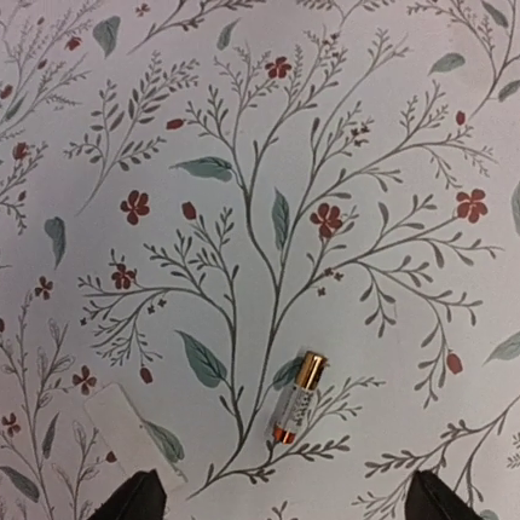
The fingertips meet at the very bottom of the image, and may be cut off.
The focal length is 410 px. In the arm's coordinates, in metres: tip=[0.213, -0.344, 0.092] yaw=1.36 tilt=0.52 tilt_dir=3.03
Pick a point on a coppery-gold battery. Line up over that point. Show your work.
Coppery-gold battery: at (290, 416)
Spot straight below the gripper: (295, 418)
Gap right in the picture ~ -0.002 m
Gap up in the picture ~ 0.001 m
Picture right, in the arm's axes = (cos(yaw), sin(yaw)) = (cos(1.36), sin(1.36)) = (0.209, 0.978)
Picture up, in the arm's axes = (-sin(yaw), cos(yaw)) = (-0.978, 0.209)
Move = gap right * picture right + gap up * picture up = -0.002 * (0.209, 0.978) + 0.001 * (-0.978, 0.209) = (-0.001, -0.002) m
New position = tip + move = (0.213, -0.344) + (-0.001, -0.002) = (0.212, -0.346) m
Length of the move = sqrt((-0.001)**2 + (-0.002)**2) = 0.002 m
Lined up before the move (within 0.02 m)? 0.002 < 0.02, so yes
